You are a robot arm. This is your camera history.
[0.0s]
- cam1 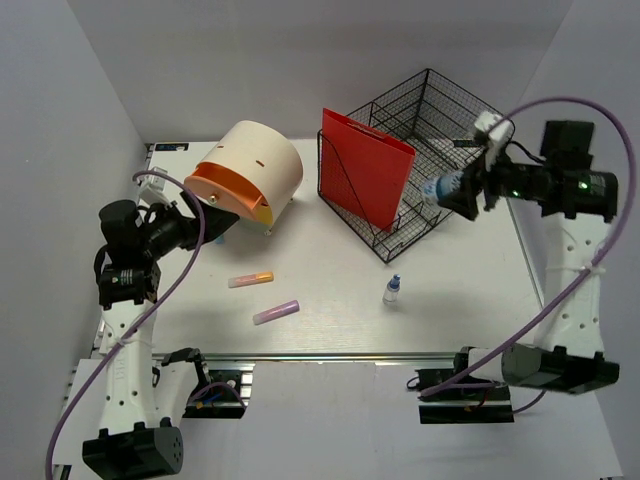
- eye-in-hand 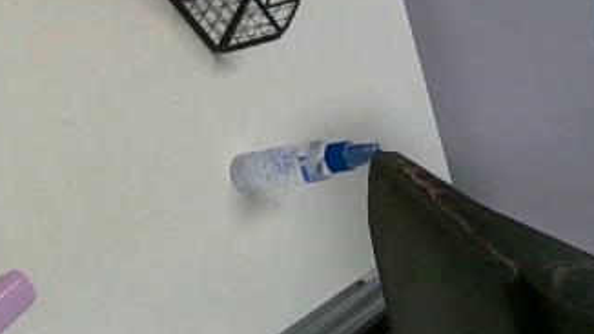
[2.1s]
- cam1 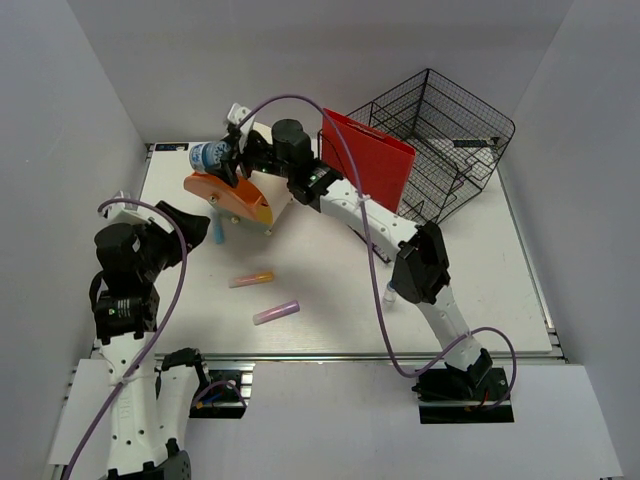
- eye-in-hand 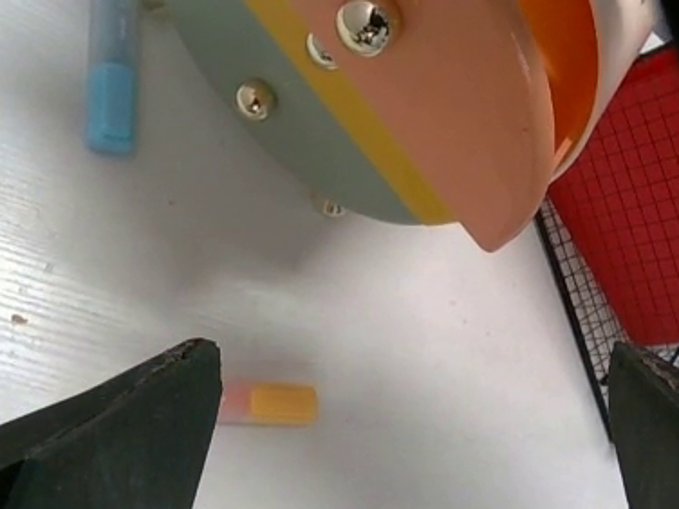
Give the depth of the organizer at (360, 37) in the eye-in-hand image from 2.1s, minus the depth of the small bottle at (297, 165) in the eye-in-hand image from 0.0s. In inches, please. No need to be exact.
-12 inches.
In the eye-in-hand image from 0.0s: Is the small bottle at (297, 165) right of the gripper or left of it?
Right.
